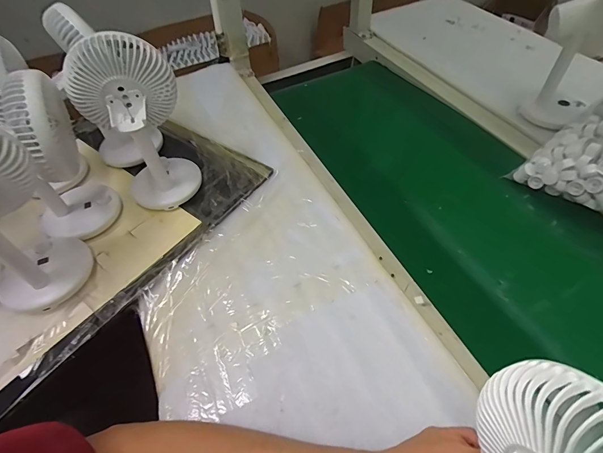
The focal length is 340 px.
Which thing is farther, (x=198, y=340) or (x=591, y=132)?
(x=591, y=132)

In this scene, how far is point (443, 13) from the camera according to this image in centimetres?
93.6

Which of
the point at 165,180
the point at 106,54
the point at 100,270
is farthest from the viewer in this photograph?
the point at 165,180

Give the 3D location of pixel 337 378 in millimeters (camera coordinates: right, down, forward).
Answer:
(40, 169, 380)

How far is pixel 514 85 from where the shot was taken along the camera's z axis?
0.73 metres

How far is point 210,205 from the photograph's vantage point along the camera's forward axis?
0.55m

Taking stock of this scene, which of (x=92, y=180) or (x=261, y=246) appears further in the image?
(x=92, y=180)

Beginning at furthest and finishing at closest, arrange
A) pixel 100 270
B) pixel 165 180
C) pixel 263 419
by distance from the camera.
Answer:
1. pixel 165 180
2. pixel 100 270
3. pixel 263 419

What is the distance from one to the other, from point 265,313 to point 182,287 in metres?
0.12

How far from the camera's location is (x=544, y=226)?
0.55 metres

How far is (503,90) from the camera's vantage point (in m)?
0.73

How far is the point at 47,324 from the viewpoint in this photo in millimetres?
430

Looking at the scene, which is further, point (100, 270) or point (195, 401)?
point (100, 270)

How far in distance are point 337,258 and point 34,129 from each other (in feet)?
1.30

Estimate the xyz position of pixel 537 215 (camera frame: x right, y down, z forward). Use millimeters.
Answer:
(381, -17, 553)

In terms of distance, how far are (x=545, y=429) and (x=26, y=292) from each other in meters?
0.54

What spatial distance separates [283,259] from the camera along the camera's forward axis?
0.48 metres

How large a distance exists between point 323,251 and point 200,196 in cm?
23.1

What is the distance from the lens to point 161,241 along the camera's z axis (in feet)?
1.66

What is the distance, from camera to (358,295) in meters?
0.44

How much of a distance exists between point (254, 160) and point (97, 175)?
0.946 ft

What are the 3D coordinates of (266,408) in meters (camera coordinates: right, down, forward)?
(-0.038, 0.194, 0.366)

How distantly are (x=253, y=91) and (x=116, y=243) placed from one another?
454 mm
